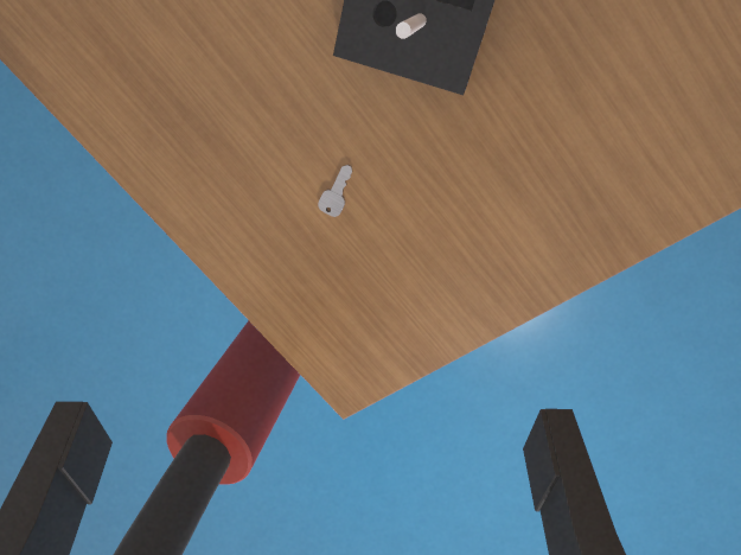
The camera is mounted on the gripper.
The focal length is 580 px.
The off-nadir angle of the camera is 30°.
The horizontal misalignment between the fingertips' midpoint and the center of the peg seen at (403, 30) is 0.066 m.
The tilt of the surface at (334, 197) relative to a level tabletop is 2°.
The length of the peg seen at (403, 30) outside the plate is 0.060 m.
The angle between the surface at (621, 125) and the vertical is 90°.
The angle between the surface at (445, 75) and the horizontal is 0°.
